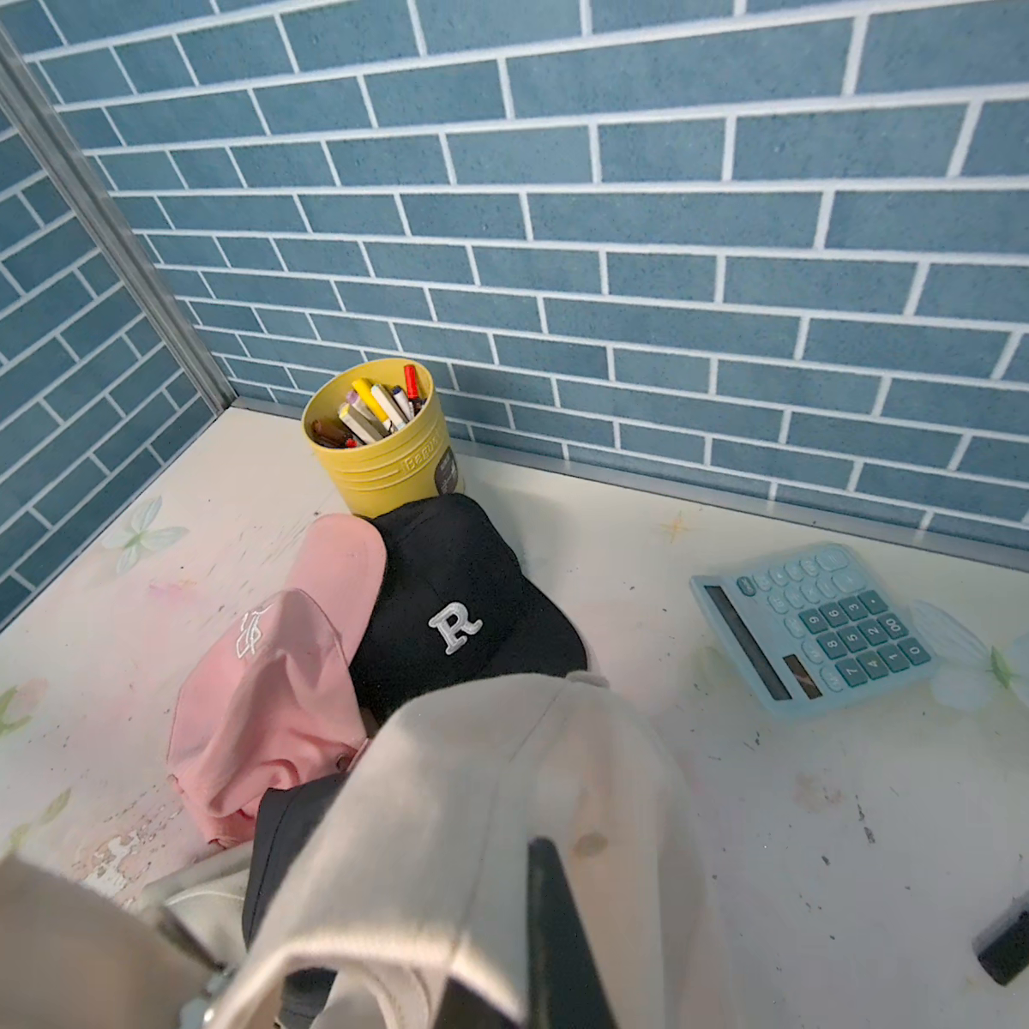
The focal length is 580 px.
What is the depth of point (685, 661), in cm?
46.7
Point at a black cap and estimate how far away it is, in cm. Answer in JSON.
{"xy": [461, 623], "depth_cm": 44.5}
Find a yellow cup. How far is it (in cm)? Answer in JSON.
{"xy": [388, 473], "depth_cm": 48.0}
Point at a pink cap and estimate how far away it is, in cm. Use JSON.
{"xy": [267, 719], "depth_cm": 41.2}
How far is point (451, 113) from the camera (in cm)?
44.1
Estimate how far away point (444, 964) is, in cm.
7.1
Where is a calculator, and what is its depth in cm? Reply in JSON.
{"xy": [821, 645], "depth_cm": 43.2}
